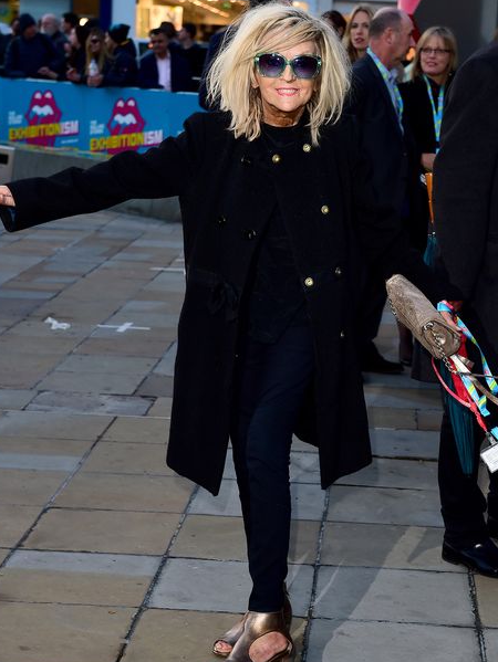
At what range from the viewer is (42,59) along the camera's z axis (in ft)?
58.8

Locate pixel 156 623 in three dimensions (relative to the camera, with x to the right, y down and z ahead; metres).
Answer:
(-0.27, 0.85, 4.34)

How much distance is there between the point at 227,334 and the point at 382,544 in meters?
1.48

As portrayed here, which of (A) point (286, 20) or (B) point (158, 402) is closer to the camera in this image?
(A) point (286, 20)

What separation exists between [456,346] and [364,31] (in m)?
5.39

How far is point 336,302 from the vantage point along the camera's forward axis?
3.95m

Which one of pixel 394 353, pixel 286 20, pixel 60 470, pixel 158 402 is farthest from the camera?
pixel 394 353

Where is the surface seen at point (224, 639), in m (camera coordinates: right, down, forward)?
(-0.07, 0.85, 4.09)

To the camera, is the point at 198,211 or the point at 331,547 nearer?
the point at 198,211

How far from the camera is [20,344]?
853 cm

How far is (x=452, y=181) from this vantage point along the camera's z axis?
4.73 m

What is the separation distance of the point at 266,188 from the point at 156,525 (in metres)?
1.74

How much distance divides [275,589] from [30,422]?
294cm

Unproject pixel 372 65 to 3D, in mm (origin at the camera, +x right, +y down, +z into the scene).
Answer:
(622, -1339, 7510)

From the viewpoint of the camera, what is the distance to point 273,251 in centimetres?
397

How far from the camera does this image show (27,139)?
661 inches

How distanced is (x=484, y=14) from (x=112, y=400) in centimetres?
544

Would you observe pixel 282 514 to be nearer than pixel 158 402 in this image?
Yes

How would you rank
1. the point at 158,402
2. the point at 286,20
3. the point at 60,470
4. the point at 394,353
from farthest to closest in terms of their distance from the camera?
the point at 394,353, the point at 158,402, the point at 60,470, the point at 286,20

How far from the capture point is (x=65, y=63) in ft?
59.0

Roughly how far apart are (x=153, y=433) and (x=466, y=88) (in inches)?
97.0

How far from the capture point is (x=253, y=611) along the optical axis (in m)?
3.97

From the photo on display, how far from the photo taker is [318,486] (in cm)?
580
